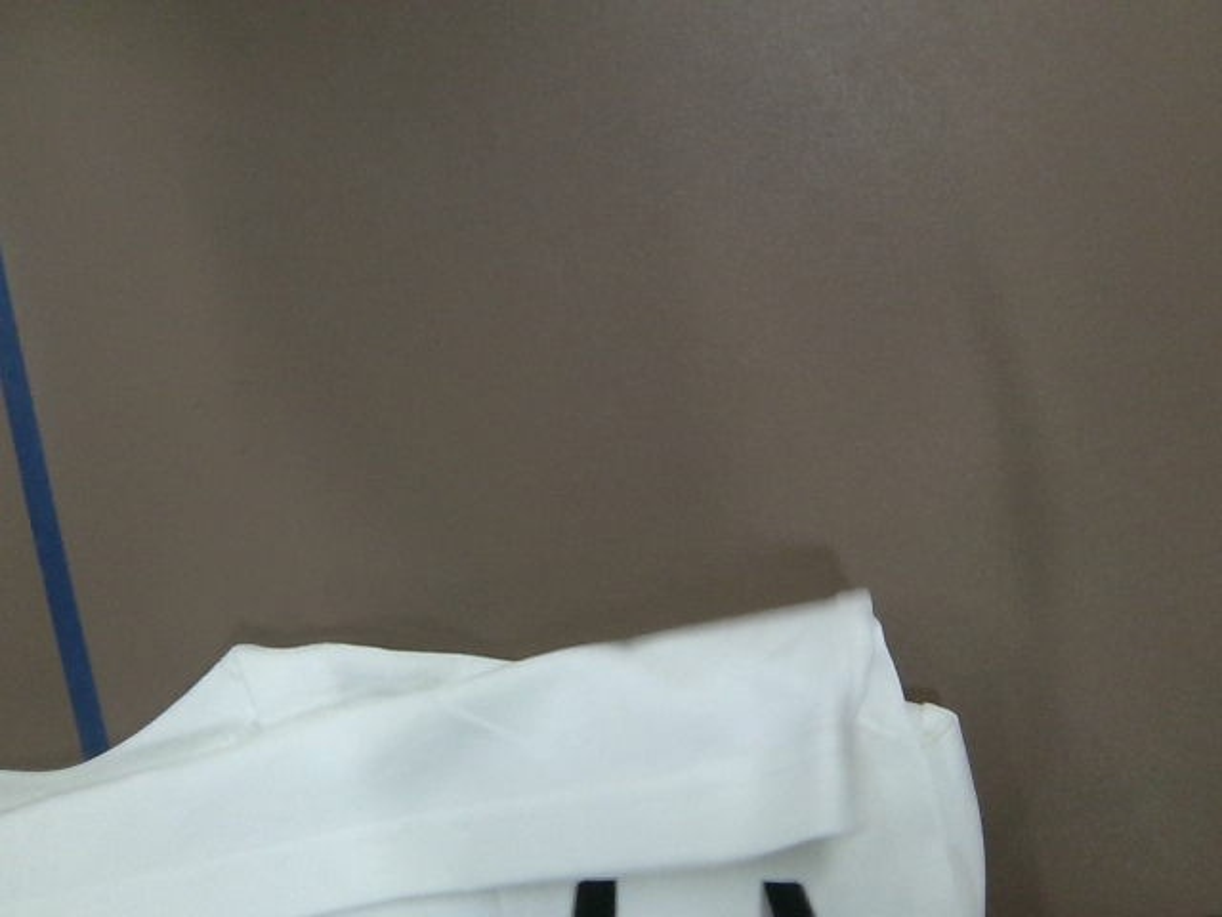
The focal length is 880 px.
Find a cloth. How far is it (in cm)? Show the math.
Pixel: (707, 763)
Edges: (105, 754), (965, 754)
Size in pixels = 965 - 105 = 860 px
True size ≈ 26.2 cm
Distance = focal length × true size / size in pixels = 880 × 26.2 / 860 = 26.8 cm
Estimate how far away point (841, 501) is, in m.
0.25
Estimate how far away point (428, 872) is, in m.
0.26
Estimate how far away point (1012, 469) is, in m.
0.24
